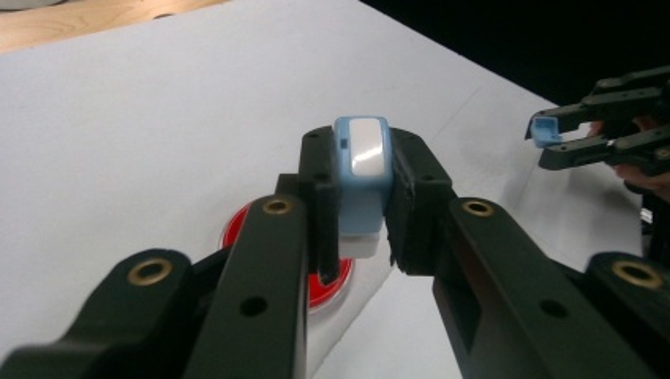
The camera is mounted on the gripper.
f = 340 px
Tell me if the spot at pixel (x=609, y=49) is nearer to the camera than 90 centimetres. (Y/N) Y
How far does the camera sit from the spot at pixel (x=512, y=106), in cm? Depth: 40.7 centimetres.
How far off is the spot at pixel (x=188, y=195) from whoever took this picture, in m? Approximately 0.222 metres.
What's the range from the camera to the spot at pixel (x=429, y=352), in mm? Roughly 193 millimetres from the viewpoint.
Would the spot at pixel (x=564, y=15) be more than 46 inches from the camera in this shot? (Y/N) N
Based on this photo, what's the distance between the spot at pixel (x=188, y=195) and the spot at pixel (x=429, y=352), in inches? Around 6.9 inches, point to point.
